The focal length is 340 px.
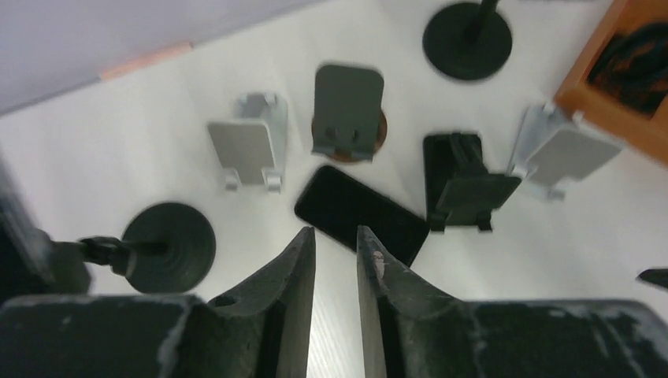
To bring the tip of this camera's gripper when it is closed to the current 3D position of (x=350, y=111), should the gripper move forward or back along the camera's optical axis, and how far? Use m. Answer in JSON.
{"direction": "forward", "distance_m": 0.199}

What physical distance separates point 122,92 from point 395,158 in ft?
1.207

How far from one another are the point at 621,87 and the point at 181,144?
514 millimetres

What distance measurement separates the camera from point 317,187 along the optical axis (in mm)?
410

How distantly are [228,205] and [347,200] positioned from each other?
0.480 ft

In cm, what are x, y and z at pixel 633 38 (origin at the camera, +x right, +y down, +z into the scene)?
(30.8, -15.9, 35.3)

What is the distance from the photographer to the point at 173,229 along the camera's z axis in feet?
1.293

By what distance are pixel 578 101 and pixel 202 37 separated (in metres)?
0.478

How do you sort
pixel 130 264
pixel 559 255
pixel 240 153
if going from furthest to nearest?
pixel 559 255 > pixel 240 153 > pixel 130 264

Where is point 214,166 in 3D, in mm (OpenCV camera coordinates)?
(-155, -29, 424)

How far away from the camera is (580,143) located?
0.325 m

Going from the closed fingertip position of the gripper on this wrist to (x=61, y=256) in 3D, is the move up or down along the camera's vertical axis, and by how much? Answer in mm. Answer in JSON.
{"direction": "down", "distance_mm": 23}

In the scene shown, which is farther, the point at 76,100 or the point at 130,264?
the point at 76,100

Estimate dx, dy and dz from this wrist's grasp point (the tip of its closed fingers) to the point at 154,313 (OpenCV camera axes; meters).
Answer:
(-0.016, -0.006, -0.116)

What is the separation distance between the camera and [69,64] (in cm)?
42.6

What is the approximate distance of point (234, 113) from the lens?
0.435 meters

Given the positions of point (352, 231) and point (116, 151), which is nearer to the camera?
point (352, 231)

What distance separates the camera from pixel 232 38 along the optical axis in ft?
1.490

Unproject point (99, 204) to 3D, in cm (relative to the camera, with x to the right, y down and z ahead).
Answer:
(-29.8, 1.8, 42.0)

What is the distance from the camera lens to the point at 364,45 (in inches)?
17.56

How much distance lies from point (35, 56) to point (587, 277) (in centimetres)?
69.2

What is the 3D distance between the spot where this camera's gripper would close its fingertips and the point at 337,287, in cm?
26.2

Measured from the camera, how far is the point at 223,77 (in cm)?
44.5

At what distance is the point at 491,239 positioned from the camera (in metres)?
0.397

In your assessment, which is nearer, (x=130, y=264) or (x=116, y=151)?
(x=130, y=264)

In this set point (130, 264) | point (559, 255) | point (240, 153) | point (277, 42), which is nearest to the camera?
point (130, 264)

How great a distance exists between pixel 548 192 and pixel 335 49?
31.7 cm
